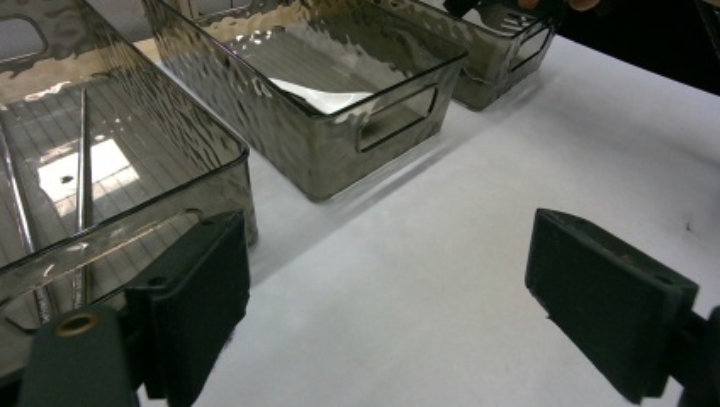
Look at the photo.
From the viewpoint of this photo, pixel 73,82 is 33.1 centimetres away.
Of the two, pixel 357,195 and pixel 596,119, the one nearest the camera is pixel 357,195.
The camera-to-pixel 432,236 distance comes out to 25.8 centimetres.
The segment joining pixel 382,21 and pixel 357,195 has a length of 17.0 centimetres.
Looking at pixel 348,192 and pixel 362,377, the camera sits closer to pixel 362,377.
